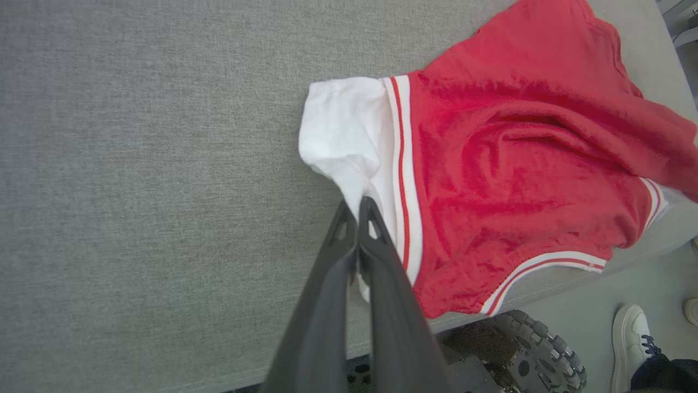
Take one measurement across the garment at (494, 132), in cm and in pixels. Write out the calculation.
Actual size: about 19.6 cm
Opposite edges: (459, 43), (548, 266)
Size in the image = sqrt((548 - 459)^2 + (266 - 43)^2) = 240 px
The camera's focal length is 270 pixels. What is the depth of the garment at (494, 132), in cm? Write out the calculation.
Depth = focal length * actual size / size in the image = 270 * 19.6 / 240 = 22.1 cm
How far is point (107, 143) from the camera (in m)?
0.13
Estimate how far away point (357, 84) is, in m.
0.16
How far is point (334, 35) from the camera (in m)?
0.17
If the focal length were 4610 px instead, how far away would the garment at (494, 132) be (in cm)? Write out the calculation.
Depth = focal length * actual size / size in the image = 4610 * 19.6 / 240 = 376.5 cm
